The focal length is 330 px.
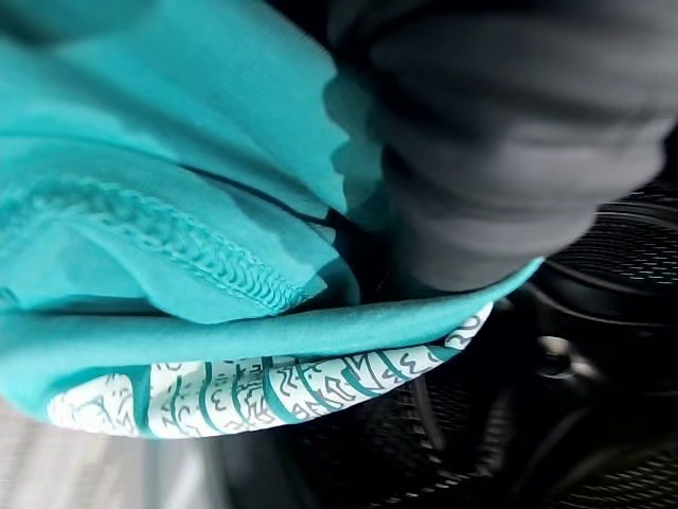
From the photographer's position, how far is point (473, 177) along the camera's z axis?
5.7 centimetres

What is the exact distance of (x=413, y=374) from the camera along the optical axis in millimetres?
77

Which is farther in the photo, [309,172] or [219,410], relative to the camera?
[219,410]

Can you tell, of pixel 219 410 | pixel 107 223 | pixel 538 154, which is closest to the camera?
pixel 538 154

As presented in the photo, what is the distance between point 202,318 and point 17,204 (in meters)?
0.046

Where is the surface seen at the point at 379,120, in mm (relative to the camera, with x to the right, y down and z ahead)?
(6, -26, 57)

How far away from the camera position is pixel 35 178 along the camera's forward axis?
7.0 cm

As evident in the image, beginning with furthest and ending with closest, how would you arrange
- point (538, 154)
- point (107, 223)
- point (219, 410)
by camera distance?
point (219, 410)
point (107, 223)
point (538, 154)

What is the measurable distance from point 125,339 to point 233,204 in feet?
0.132

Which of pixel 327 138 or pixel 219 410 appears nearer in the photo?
pixel 327 138

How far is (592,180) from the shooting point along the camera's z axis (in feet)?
0.161

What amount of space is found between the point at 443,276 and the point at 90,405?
4.09 inches

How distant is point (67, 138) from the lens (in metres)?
0.071

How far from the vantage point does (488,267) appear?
0.219 ft

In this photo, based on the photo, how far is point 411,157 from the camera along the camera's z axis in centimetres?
5.6

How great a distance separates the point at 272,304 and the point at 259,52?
50 mm

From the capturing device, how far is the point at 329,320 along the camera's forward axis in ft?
0.247

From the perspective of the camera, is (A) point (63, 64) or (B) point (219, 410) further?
(B) point (219, 410)

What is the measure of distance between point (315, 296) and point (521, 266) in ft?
0.152

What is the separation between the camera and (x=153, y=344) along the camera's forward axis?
0.076 m

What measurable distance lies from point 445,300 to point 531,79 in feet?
0.145

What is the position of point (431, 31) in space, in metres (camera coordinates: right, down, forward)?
(0.010, -0.029, 0.040)

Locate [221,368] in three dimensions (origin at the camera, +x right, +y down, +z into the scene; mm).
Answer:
(-35, 27, 92)
